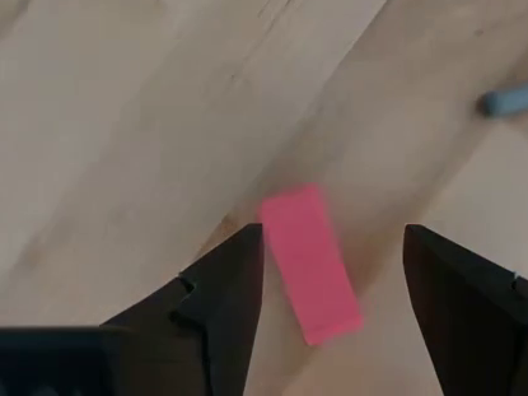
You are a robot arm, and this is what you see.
Operator: How far would my fingertips travel in a straight line to get to the pink eraser near (309, 264)? Reply in plain English.
Robot: Straight-line range from the fingertips to the pink eraser near (309, 264): 2.5cm.
